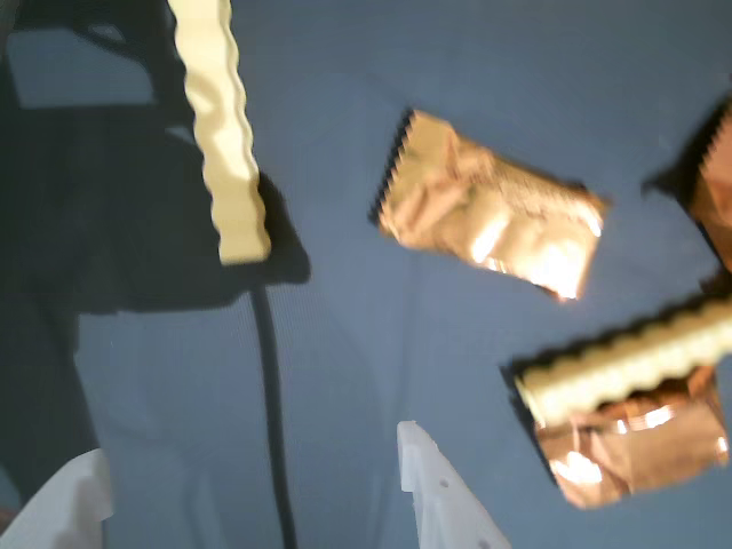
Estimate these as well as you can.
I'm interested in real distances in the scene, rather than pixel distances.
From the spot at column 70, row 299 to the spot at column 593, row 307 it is 8in.
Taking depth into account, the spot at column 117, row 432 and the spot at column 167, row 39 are 6in apart.
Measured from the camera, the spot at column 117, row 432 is 7in away.
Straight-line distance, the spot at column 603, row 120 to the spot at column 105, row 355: 9in.
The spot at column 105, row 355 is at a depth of 7in.
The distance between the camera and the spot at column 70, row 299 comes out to 6in.
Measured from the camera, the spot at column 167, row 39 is 6in away.
